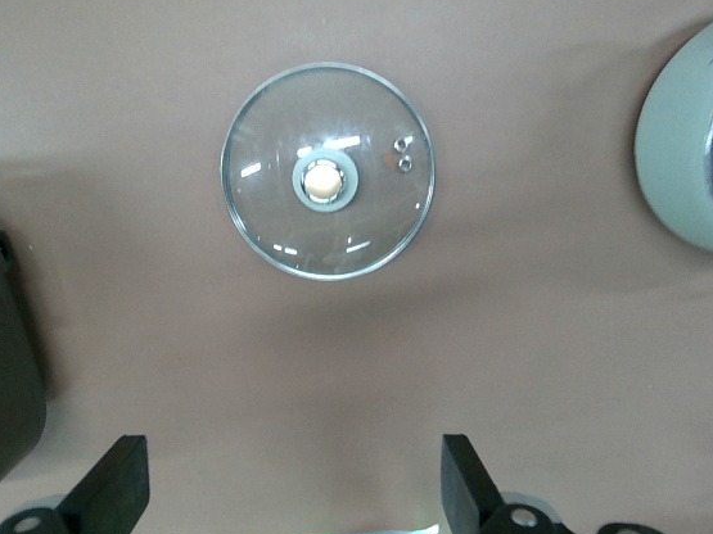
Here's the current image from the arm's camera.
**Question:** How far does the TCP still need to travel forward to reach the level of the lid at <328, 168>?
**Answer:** About 0.363 m along the axis.

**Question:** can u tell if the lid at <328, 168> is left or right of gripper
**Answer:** The lid at <328, 168>? right.

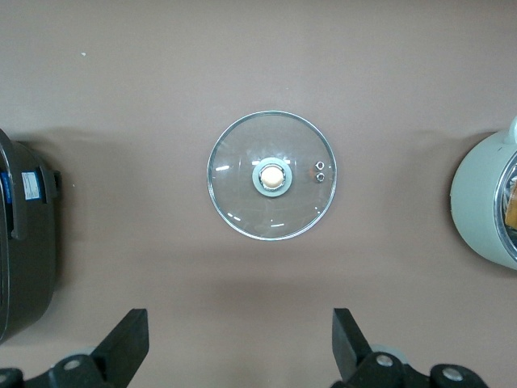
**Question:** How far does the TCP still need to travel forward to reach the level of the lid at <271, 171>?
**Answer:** About 0.381 m along the axis.

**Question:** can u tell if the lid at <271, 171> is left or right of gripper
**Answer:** The lid at <271, 171>? right.

